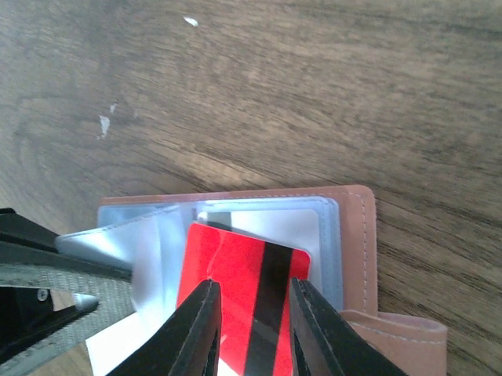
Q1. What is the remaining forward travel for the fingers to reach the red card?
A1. 2.0 centimeters.

